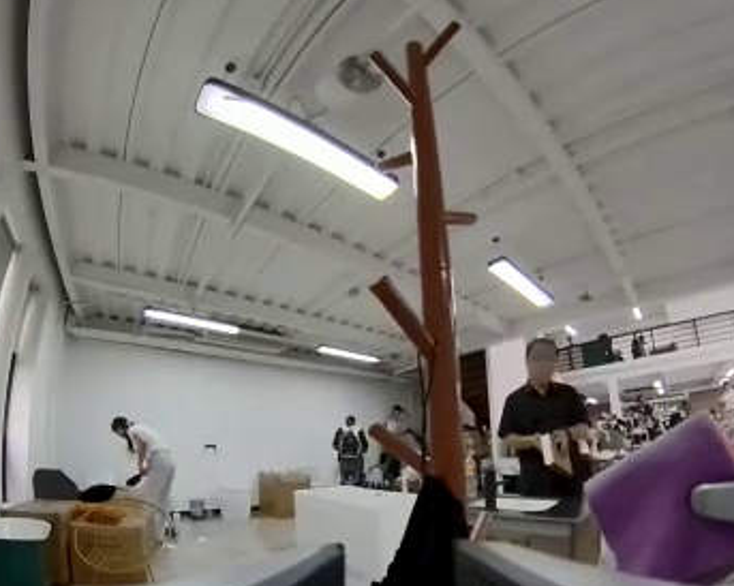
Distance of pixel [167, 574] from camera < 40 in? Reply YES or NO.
NO.
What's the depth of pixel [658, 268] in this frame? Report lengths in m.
Roughly 2.945 m.
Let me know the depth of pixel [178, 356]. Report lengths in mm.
Roughly 4049 mm.
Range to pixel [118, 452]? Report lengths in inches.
Roughly 128.5 in.
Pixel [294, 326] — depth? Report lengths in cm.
Roughly 427.2 cm.
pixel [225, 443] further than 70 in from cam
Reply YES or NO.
YES.
